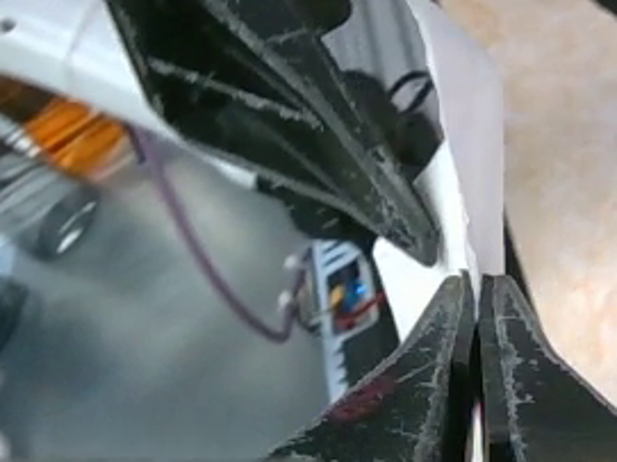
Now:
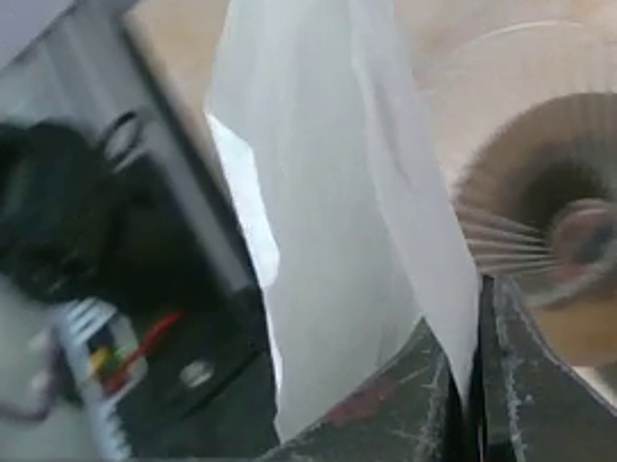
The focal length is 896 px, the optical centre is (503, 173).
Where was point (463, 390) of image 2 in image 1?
on the gripper
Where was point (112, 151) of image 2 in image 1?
[398, 103]
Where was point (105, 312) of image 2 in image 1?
[352, 252]
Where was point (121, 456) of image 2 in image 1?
[345, 389]
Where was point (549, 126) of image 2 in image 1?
out of view
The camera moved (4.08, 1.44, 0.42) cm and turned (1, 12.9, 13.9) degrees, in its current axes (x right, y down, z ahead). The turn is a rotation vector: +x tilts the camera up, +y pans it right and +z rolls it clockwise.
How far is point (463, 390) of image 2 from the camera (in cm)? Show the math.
Match in image 1: it moves with the camera, so can't triangulate
Estimated depth ≈ 9.8 cm
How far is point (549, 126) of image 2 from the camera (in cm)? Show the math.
Match in image 1: out of view, so can't triangulate
Estimated depth ≈ 31.7 cm
